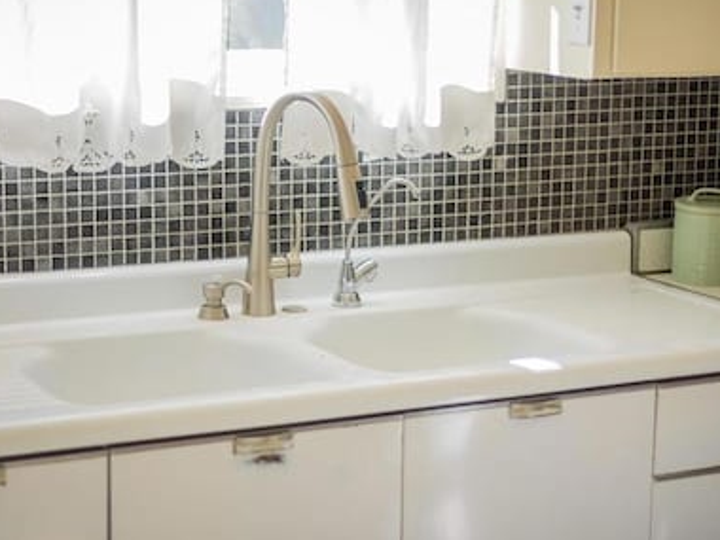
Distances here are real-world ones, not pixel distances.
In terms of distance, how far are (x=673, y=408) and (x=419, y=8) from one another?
2.93 ft

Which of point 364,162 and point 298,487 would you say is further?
point 364,162

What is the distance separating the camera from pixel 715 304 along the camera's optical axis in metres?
3.48

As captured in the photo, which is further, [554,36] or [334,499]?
[554,36]

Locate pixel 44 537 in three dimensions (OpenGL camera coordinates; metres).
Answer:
(-0.47, -0.39, -2.62)

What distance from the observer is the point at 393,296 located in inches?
137

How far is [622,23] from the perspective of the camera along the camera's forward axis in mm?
3330

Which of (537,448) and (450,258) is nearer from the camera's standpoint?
(537,448)

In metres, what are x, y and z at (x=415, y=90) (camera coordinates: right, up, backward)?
(0.11, 0.34, -3.39)

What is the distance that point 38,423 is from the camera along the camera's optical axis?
2588 millimetres

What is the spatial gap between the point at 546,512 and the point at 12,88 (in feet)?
3.86

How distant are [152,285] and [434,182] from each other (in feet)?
2.05

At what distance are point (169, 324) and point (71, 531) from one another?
65 cm

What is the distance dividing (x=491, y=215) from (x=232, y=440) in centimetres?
107

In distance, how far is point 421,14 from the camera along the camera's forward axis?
3376 mm

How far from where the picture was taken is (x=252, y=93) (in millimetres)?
3334

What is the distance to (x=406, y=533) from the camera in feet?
9.49

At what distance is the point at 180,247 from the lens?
3.33 m

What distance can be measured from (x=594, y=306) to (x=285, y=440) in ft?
3.02

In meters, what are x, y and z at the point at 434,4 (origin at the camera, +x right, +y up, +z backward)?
(0.14, 0.51, -3.41)

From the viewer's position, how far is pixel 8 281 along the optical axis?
316 cm
